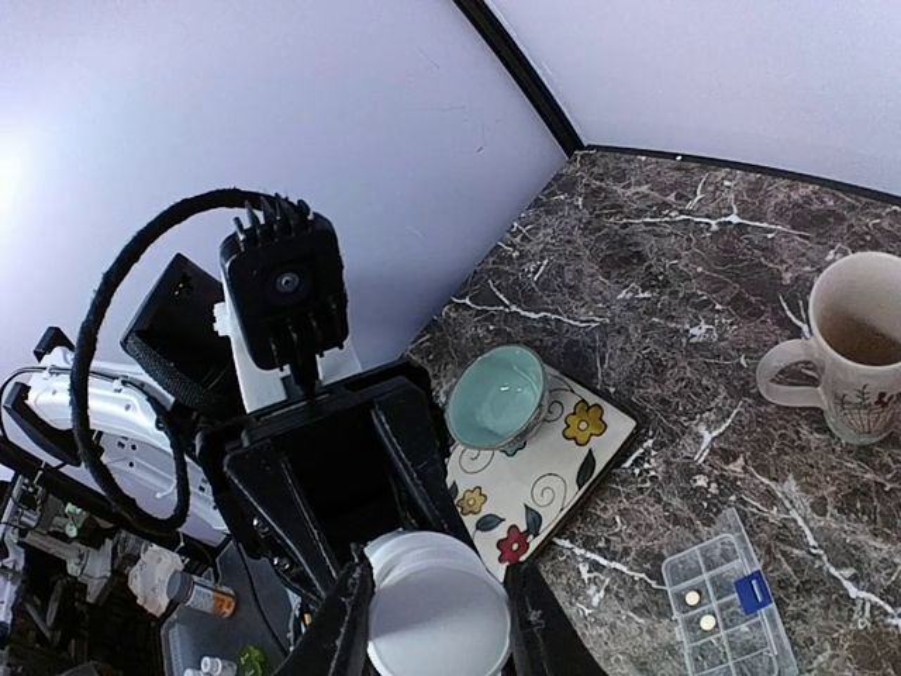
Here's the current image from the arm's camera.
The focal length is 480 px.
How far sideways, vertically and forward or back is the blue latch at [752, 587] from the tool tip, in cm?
Right by 19.5 cm; down by 15.0 cm; forward by 7.8 cm.
